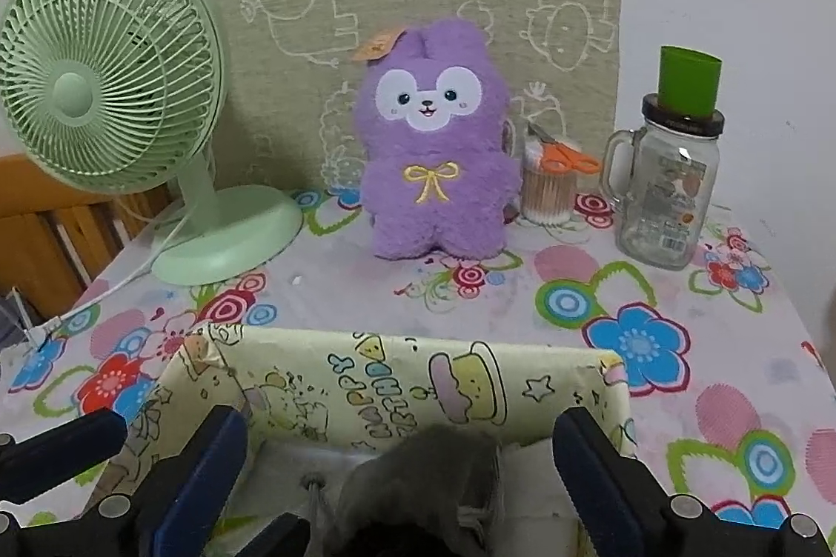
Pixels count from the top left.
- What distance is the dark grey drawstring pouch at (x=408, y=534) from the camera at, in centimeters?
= 13.7
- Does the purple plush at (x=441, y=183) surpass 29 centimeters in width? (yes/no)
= No
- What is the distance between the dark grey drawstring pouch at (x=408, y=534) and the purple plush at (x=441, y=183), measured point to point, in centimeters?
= 27.8
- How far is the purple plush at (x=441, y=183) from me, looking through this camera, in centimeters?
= 35.7
